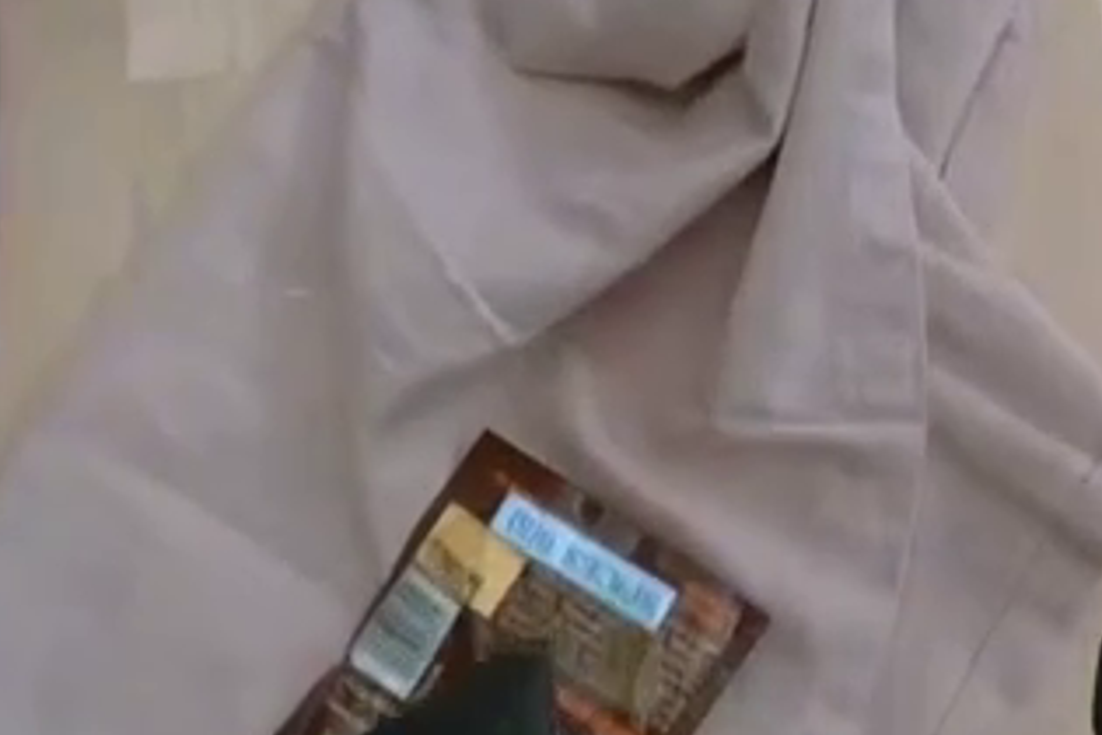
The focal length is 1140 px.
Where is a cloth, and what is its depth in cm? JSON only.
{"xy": [750, 334], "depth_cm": 24.3}
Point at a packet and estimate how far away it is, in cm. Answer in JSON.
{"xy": [610, 656], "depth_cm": 23.9}
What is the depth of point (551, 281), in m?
0.242
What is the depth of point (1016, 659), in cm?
24.8
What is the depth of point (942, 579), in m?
0.249
